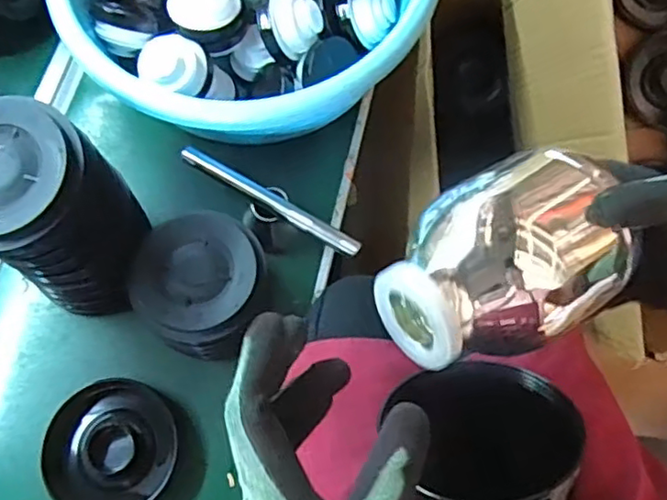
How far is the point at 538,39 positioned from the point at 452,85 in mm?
222

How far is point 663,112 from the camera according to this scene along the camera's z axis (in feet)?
2.744

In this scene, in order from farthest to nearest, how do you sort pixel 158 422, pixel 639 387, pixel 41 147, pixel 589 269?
pixel 639 387 > pixel 158 422 > pixel 41 147 > pixel 589 269

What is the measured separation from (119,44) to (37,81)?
0.171 m

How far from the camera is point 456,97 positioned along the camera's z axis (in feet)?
2.737

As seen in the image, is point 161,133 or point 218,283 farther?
point 161,133

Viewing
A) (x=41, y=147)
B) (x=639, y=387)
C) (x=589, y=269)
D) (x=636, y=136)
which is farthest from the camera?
(x=636, y=136)

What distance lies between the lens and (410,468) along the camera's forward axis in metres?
0.290

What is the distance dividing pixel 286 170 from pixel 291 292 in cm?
14.9

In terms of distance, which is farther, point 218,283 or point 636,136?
point 636,136

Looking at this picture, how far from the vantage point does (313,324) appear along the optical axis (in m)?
0.555

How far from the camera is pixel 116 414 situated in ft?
1.865

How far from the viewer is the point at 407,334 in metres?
0.360

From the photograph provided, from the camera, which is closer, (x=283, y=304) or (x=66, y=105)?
(x=283, y=304)

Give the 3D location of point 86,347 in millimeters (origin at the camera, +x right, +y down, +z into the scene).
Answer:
(-250, 98, 624)

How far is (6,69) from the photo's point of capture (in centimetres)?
70.6

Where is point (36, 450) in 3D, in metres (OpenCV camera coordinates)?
(-0.272, 0.184, 0.562)

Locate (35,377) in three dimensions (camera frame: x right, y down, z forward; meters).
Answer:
(-0.290, 0.124, 0.596)

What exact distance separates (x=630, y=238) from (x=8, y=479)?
547mm

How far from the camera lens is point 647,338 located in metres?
0.537

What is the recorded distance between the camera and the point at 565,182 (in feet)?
1.185

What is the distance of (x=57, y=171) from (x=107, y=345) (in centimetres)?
23.4

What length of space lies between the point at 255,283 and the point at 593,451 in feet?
0.977
